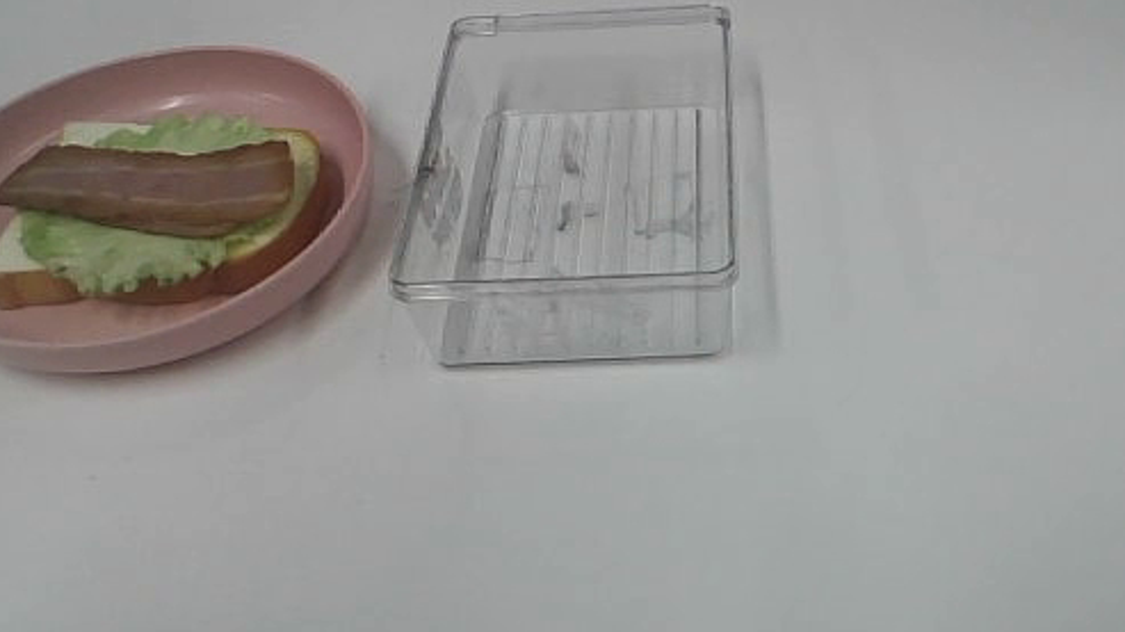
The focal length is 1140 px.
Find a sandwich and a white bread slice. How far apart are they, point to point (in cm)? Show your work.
Sandwich: at (174, 211), depth ~ 47.0 cm
White bread slice: at (12, 279), depth ~ 47.7 cm
Difference in the image plane ~ 7.5 cm
Depth difference = 47.7 - 47.0 = 0.7 cm
Straight-line distance = sqrt(difference in the image plane**2 + depth difference**2) = sqrt(7.5**2 + 0.7**2) = 7.5 cm
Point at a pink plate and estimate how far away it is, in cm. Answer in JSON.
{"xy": [87, 336], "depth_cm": 47.3}
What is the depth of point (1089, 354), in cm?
43.7
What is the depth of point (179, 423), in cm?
44.1
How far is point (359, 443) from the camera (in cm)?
43.1
